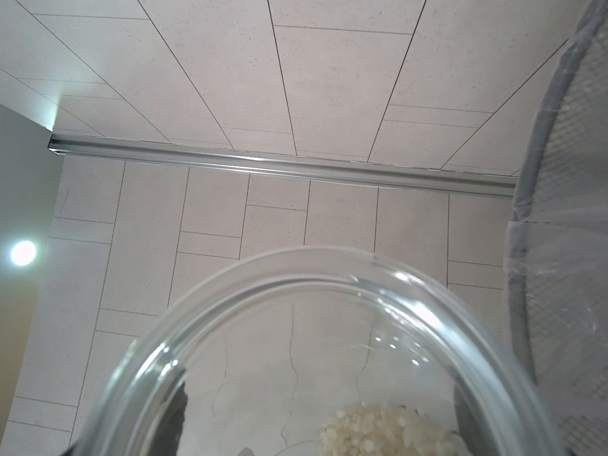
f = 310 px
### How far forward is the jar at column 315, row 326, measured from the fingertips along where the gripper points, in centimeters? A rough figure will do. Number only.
1

